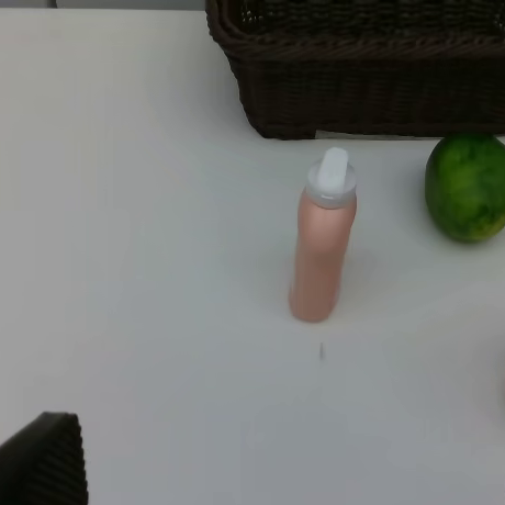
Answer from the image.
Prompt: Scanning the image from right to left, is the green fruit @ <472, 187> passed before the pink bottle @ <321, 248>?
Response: yes

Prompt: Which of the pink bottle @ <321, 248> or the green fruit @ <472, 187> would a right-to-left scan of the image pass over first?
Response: the green fruit

